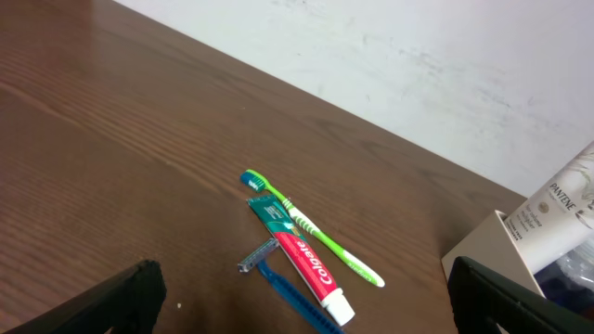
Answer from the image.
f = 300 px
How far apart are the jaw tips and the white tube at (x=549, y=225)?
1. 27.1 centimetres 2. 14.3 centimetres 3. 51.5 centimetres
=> 1
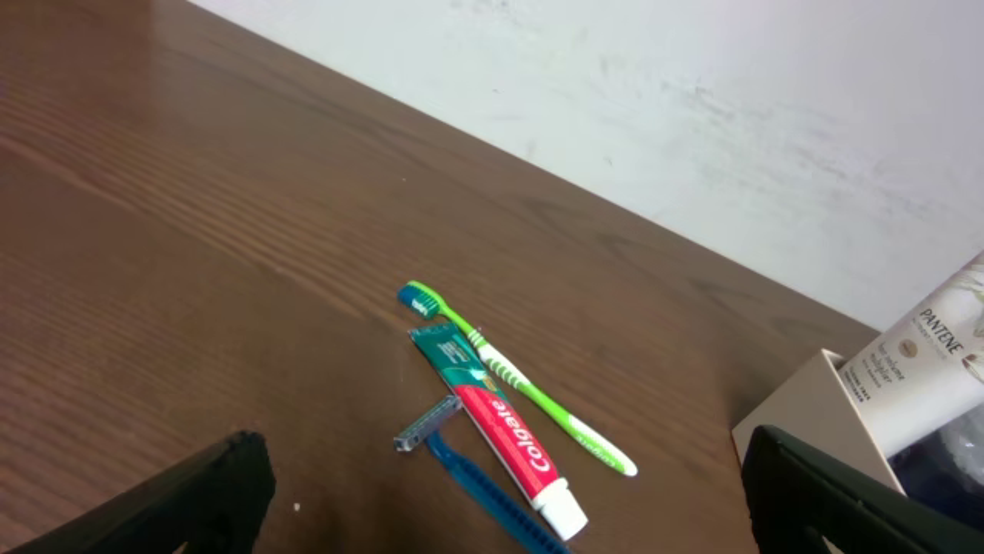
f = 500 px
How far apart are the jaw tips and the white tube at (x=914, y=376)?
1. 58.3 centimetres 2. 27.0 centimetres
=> 2
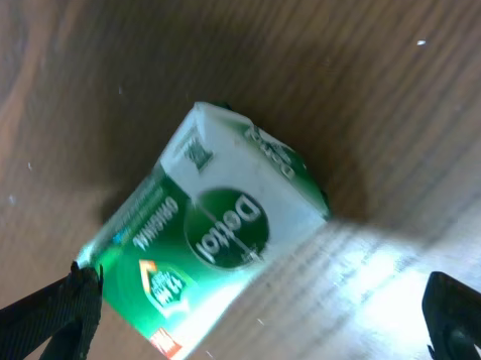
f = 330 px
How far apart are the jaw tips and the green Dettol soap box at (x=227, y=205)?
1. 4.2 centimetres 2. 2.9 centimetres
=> 2
